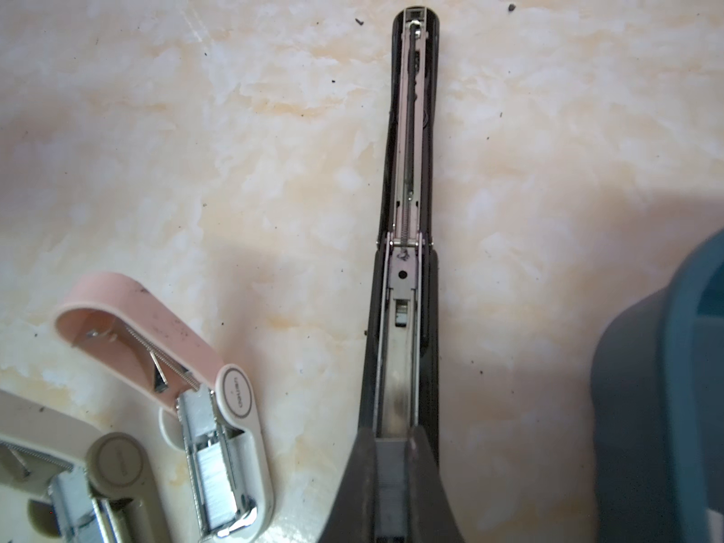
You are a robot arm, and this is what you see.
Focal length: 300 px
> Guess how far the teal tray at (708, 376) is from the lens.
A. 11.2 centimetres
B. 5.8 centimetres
A
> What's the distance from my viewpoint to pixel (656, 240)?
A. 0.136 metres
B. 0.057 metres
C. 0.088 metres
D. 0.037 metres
A
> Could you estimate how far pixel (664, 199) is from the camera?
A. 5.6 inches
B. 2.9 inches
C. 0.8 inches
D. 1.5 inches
A
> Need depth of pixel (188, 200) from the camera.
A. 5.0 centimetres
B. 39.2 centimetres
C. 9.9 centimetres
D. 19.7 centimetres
D
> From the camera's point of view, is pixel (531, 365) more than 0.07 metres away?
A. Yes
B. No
A
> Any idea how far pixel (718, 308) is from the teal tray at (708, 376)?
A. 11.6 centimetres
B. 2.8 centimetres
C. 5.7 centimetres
B
